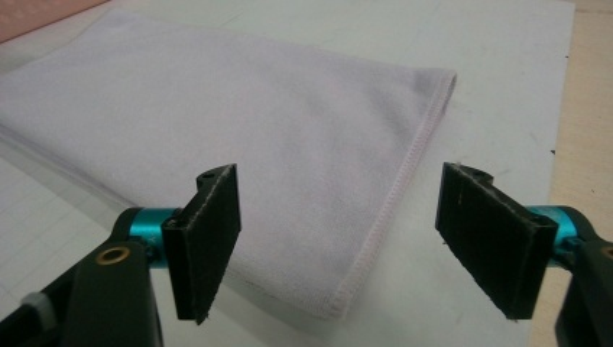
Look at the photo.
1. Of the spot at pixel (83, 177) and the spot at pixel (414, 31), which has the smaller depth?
The spot at pixel (83, 177)
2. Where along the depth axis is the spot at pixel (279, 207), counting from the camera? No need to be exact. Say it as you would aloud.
One hundred seventy-eight millimetres
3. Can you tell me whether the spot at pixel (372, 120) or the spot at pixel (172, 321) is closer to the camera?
The spot at pixel (172, 321)
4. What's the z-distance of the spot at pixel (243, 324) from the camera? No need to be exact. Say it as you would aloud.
One hundred thirty-eight millimetres
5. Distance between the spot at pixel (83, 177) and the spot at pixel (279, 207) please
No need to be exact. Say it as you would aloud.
One hundred thirty-eight millimetres
